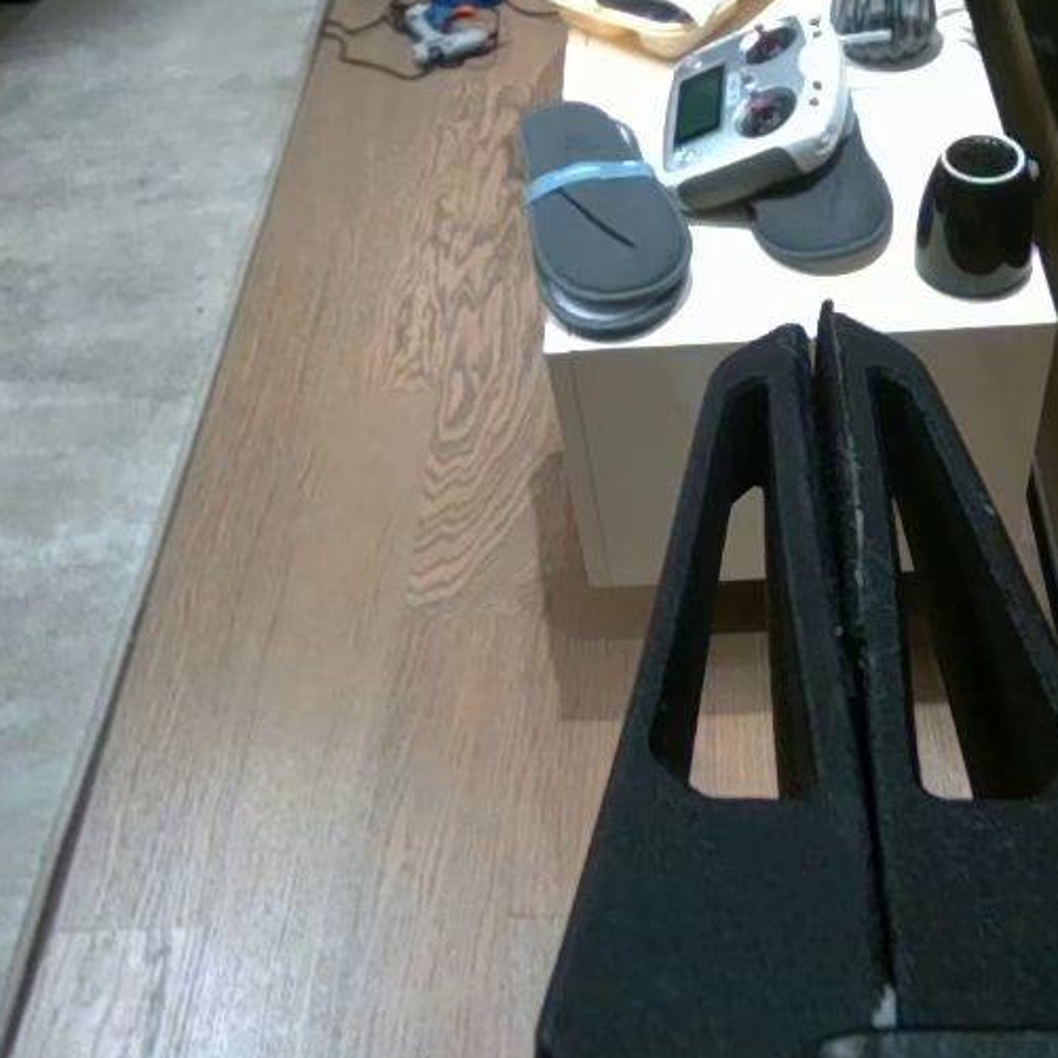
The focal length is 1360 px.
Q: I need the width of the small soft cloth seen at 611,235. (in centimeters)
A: 11.3 centimetres
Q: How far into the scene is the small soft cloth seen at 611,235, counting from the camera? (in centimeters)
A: 103.4 centimetres
